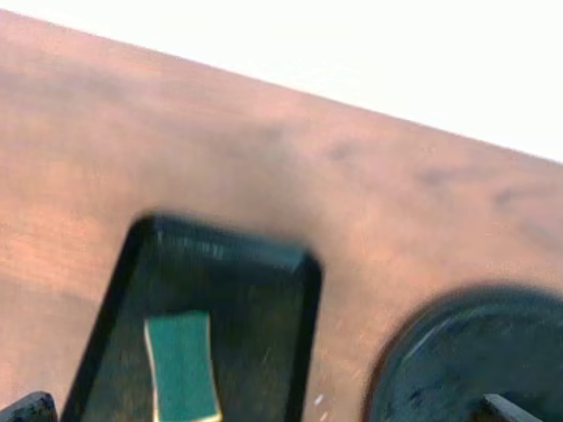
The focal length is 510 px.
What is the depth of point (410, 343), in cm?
49.0
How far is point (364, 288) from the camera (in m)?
0.52
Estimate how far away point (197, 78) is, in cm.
61.1
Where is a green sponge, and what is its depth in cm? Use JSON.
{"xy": [178, 344], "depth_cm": 43.3}
